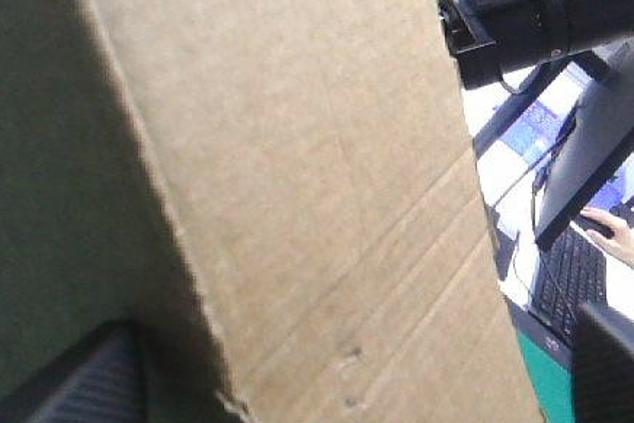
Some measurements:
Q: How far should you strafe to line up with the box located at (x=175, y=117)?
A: Approximately 0.027 meters to the left.
